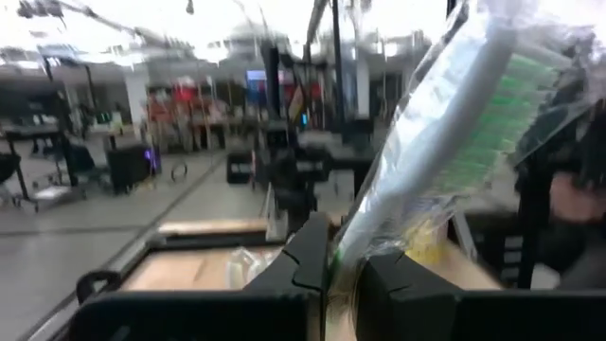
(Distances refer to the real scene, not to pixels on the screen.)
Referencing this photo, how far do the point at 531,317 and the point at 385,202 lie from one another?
4.4 centimetres

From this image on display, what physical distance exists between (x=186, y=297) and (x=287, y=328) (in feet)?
0.040

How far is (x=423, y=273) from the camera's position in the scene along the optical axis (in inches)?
2.56

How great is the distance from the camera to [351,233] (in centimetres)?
8.4

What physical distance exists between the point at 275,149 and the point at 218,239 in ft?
1.267

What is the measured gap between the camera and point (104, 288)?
63.9 cm

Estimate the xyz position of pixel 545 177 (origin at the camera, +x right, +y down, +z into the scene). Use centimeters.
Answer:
(63.8, 1.0, 80.5)

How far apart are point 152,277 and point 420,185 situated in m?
0.757

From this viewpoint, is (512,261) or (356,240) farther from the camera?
(512,261)

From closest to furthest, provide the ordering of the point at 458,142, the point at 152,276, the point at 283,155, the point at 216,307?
the point at 216,307 → the point at 458,142 → the point at 283,155 → the point at 152,276

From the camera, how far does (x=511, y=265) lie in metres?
0.912

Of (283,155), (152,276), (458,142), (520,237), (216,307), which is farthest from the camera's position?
(520,237)

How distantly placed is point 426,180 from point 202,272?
0.726 meters

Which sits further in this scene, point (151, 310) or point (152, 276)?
point (152, 276)

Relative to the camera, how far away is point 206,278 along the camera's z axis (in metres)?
0.688

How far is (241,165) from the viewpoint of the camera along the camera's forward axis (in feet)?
1.933

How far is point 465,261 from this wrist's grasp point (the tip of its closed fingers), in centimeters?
73.0

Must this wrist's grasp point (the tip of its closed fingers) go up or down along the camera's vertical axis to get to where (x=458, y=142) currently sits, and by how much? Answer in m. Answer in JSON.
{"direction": "up", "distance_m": 0.027}

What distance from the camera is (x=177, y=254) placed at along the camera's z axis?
31.11 inches

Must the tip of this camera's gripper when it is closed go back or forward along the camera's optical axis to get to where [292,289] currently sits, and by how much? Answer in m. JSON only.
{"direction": "back", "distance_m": 0.052}

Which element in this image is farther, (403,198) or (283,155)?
(283,155)

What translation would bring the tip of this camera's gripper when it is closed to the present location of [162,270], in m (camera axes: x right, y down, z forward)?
(-0.347, 0.208, 0.607)

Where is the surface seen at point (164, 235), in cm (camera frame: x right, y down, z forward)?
(-40.0, 17.4, 86.3)

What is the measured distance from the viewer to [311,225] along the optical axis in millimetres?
93

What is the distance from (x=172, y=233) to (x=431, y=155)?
915mm

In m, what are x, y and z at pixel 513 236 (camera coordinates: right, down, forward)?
(0.607, 0.182, 0.886)

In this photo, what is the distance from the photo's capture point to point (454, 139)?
0.239ft
